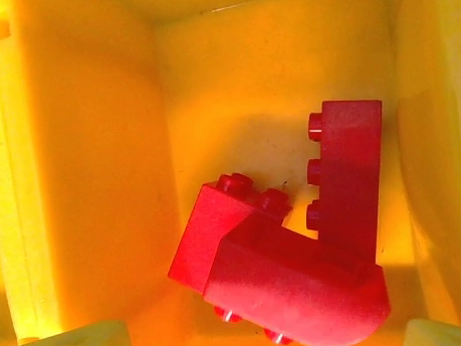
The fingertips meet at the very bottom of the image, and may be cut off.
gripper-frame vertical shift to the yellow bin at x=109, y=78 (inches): 1.9 up
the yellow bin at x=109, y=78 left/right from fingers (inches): 2.1 left
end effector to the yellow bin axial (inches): 2.9
